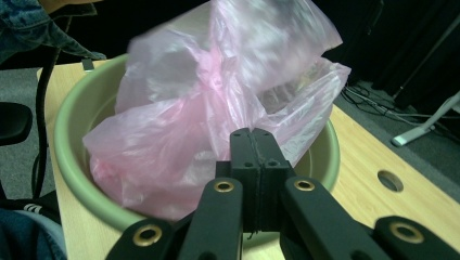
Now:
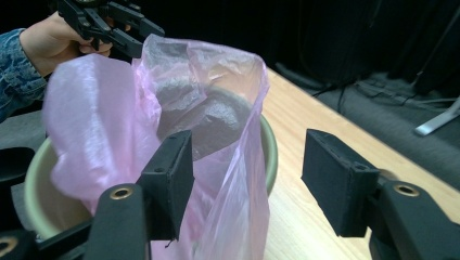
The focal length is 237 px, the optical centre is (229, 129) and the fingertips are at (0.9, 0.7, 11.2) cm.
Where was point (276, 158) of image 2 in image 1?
[337, 145]
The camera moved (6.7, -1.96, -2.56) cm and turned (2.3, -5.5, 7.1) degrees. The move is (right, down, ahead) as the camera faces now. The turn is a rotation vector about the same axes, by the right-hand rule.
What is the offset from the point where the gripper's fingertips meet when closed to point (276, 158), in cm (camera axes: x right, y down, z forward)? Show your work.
In image 1: (337, 145)
Lens distortion: small
With the camera's turn undone = (337, 145) rotated by (-2.3, 5.5, -7.1) degrees = (368, 140)
Disparity in x = 368 - 276 = 92 px
Pixels from centre = 368 - 229 = 139 px
Depth = (focal length * move right - pixels from centre * move ahead) / disparity = (237 * 6.7 - 139 * (-2.56)) / 92 = (1587.9 - (-355.84)) / 92 = 1943.74 / 92 = 21.1 cm
Right of the camera = (x - centre x) * depth / focal length = (276 - 229) * 21.1 / 237 = 4.2 cm
Down from the camera = (y - centre y) * depth / focal length = (158 - 129) * 21.1 / 237 = 2.6 cm
Offset = (right, down, depth) - fingertips = (4.2, 2.6, 21.1) - (0.9, 0.7, 11.2) = (3.3, 1.9, 9.9) cm
Between the fingers? no
